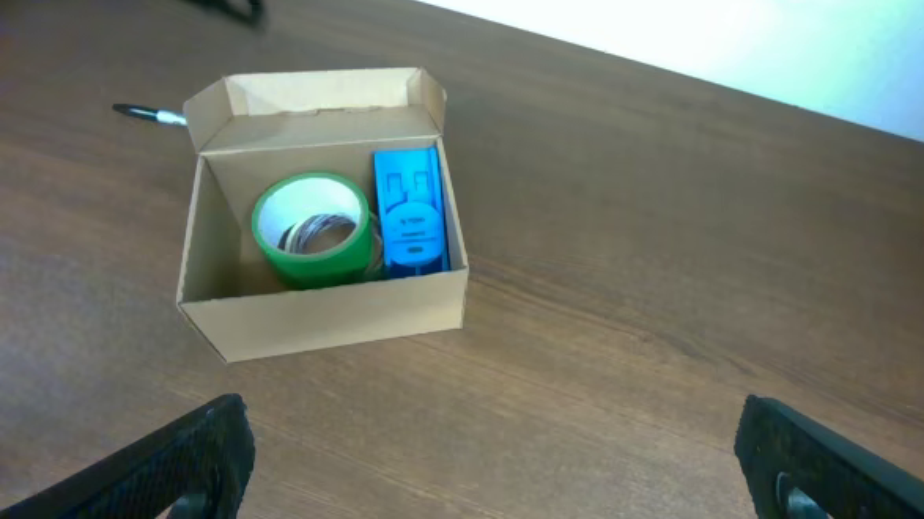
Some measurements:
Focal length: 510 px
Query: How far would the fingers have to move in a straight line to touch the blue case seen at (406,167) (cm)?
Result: about 36.0 cm
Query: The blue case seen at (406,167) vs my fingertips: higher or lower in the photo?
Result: higher
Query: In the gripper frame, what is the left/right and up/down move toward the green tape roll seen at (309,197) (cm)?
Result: left: 16.7 cm, then down: 8.4 cm
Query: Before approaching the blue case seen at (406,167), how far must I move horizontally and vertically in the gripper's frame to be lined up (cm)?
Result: left: 8.1 cm, then down: 5.8 cm
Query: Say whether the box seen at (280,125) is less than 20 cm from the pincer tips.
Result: no
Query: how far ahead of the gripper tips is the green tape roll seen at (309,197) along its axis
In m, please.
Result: about 0.343 m
